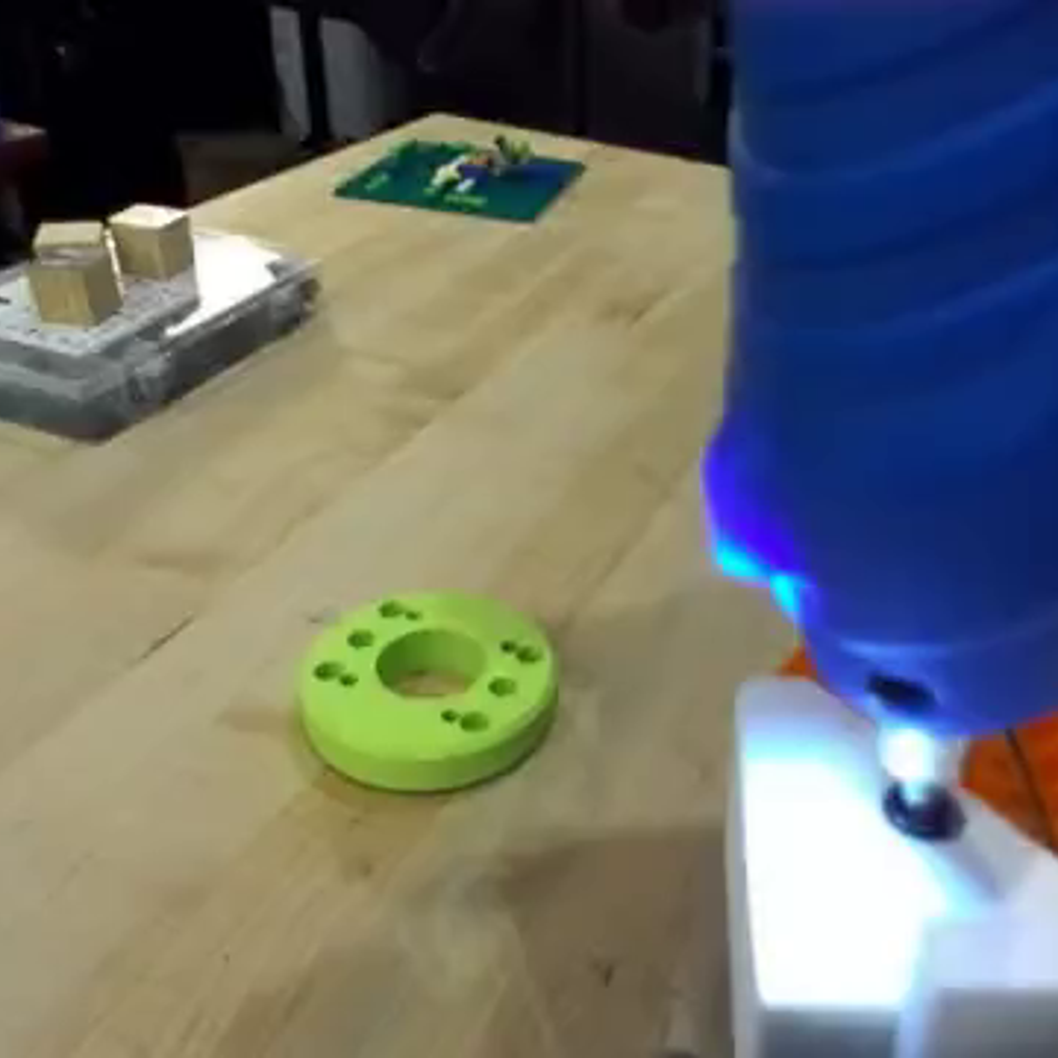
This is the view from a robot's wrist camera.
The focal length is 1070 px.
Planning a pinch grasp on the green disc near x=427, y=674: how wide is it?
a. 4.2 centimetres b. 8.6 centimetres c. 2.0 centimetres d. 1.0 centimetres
b. 8.6 centimetres
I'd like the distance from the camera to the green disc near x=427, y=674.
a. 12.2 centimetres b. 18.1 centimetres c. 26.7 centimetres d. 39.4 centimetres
d. 39.4 centimetres
